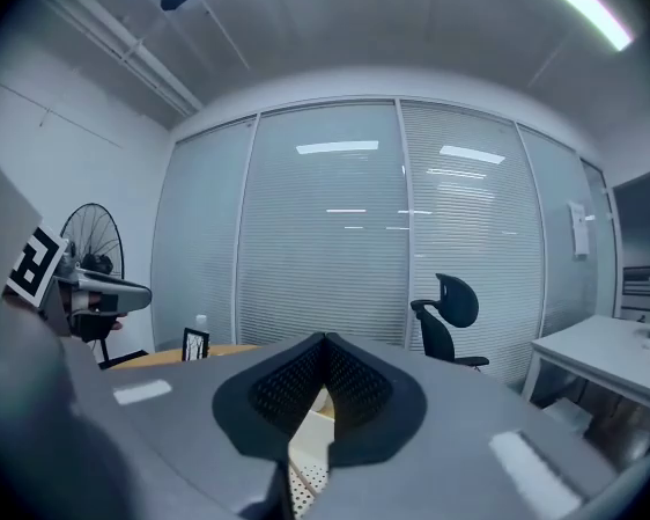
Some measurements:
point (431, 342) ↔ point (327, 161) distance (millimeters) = 1069
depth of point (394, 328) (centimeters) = 88.7
